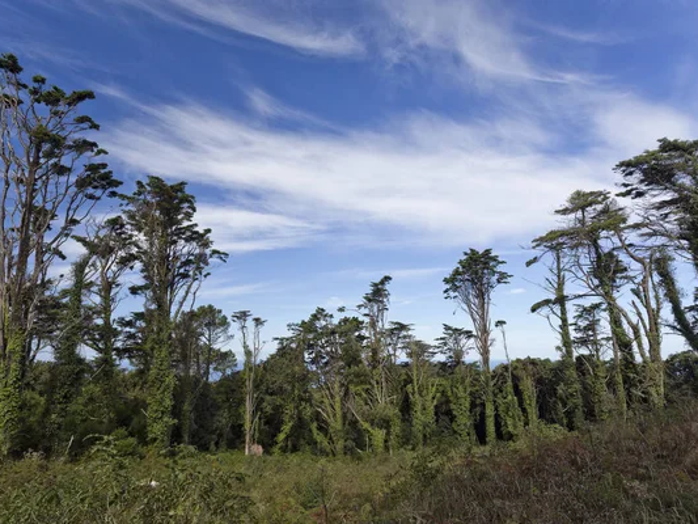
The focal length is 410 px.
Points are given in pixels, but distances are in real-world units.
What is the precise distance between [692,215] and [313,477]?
19.3m

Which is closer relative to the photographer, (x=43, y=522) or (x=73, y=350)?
(x=43, y=522)

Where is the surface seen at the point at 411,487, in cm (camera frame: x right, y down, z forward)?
(79, 288, 527)

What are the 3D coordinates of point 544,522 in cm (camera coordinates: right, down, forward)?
(162, 217, 350)

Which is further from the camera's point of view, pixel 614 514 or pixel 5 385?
pixel 5 385

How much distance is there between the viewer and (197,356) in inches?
1129

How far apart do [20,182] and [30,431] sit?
985cm

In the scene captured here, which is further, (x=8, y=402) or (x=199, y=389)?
(x=199, y=389)

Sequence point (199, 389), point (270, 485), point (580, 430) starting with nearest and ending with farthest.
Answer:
point (580, 430), point (270, 485), point (199, 389)

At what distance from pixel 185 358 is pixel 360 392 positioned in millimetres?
11980

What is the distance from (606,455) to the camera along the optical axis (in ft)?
16.8

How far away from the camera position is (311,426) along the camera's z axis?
97.1ft

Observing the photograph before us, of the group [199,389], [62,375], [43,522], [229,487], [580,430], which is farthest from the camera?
[199,389]

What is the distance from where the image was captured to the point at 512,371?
31.1 m

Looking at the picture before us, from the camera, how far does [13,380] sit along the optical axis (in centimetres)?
1394

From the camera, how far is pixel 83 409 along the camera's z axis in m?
18.3

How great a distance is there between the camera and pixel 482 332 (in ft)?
97.6

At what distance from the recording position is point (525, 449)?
667 cm

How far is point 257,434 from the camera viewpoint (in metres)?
29.4

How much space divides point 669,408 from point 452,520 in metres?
7.28

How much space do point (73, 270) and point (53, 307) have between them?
542 centimetres

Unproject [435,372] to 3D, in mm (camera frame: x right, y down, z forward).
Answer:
(6304, 8145, 30512)

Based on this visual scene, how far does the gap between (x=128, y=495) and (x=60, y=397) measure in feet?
63.6
